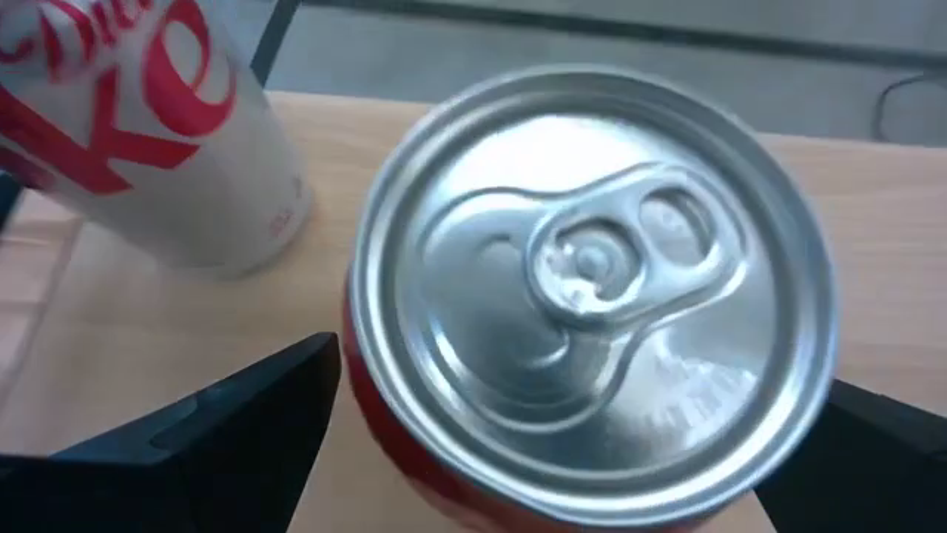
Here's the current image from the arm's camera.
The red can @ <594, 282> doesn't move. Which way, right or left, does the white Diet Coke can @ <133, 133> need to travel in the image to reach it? Right.
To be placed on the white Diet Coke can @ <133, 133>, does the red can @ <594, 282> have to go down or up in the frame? Up.
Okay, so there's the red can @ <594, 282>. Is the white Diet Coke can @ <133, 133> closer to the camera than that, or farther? Farther.
